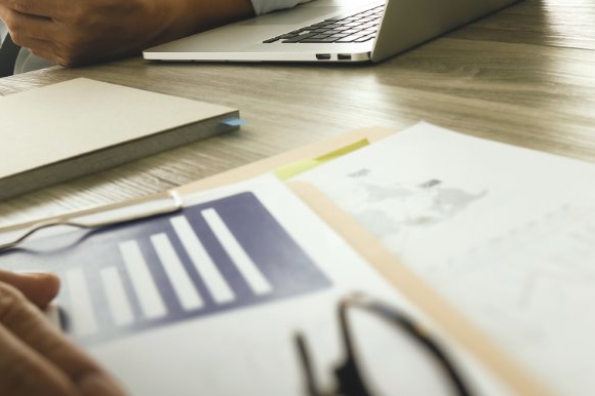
In terms of distance to the camera, which is greater: the gray notebook cover or the surface at (415, 371)?
Answer:
the gray notebook cover
In terms of distance to the camera, which is greater: the surface at (103, 22) or the surface at (422, 379)?
Answer:
the surface at (103, 22)
In terms of distance to the camera, which is greater: the laptop keyboard or the surface at (75, 167)?
Answer:
the laptop keyboard
